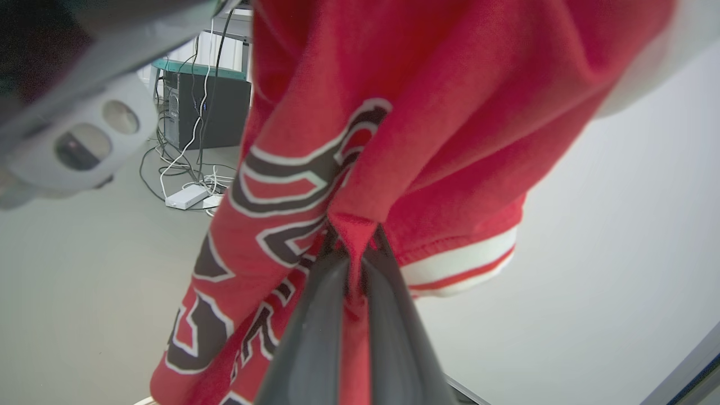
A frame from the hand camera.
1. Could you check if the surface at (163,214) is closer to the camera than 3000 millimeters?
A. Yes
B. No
A
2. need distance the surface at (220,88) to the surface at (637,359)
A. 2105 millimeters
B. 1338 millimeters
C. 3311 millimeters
A
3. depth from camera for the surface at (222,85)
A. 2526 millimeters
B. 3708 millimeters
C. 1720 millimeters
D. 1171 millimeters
C
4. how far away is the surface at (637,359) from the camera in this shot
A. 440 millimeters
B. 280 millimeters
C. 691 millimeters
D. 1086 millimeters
A
